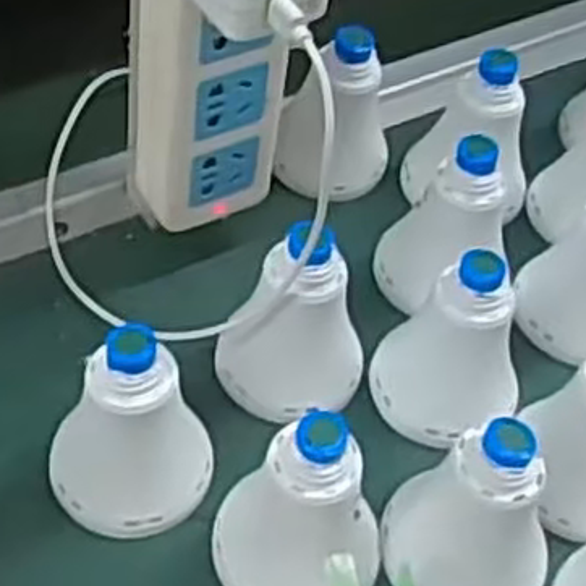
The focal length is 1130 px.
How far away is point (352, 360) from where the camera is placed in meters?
0.510

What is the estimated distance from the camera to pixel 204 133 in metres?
0.476

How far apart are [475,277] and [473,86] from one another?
0.464 feet

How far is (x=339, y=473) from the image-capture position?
405mm

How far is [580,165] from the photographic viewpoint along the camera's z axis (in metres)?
0.575

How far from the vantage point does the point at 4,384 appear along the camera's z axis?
498 millimetres

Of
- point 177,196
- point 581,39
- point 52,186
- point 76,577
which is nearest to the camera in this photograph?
point 76,577

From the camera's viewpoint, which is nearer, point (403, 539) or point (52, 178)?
point (403, 539)

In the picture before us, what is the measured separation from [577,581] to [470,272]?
0.405ft

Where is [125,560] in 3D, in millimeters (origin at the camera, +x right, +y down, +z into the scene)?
(-65, 104, 451)

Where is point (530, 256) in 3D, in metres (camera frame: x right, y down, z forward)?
(0.118, -0.019, 0.572)

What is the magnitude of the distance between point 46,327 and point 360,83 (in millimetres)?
191

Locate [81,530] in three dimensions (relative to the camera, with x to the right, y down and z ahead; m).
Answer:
(-0.084, 0.093, 0.456)

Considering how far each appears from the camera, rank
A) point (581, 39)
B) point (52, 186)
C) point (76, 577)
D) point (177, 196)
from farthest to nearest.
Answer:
point (581, 39) → point (52, 186) → point (177, 196) → point (76, 577)

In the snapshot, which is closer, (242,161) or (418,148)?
(242,161)

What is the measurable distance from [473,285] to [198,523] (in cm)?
14.5

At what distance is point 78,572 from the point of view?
447 mm

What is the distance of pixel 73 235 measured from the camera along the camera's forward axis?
555mm

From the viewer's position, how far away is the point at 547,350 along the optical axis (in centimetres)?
53.7

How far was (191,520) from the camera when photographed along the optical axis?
46.2cm

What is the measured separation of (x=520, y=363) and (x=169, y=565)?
195 millimetres

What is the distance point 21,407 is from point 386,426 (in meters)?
0.157
